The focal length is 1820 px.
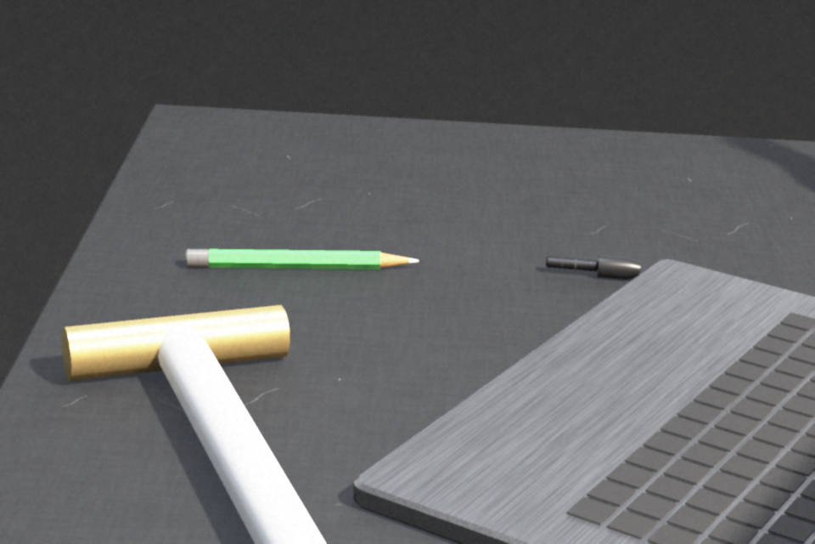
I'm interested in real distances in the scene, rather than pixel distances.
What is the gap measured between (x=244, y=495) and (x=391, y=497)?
0.07 meters

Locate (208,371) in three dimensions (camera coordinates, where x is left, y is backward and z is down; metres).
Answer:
(0.094, -0.857, 0.046)

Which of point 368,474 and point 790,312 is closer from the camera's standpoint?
point 368,474

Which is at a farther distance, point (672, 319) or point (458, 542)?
point (672, 319)

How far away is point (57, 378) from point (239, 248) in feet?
0.64

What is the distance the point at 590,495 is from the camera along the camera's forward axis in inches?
31.15

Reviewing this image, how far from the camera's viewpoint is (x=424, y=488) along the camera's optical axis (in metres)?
0.79

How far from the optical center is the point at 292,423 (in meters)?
0.87

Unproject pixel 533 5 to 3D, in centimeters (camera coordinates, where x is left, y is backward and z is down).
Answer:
(-29.7, -429.2, -62.6)

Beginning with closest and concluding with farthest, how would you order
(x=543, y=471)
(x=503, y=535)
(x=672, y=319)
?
1. (x=503, y=535)
2. (x=543, y=471)
3. (x=672, y=319)

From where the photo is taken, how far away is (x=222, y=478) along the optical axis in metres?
0.79

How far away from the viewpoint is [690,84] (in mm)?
3753

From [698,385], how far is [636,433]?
65 mm

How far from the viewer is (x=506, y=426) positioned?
0.85 meters

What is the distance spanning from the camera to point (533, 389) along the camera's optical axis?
0.89 meters

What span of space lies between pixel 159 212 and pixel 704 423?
40.1cm

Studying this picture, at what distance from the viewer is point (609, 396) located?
88.3 cm

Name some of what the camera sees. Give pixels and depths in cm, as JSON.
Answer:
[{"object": "hammer", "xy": [208, 399], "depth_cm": 83.3}, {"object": "plug", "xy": [603, 266], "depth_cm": 104.3}]
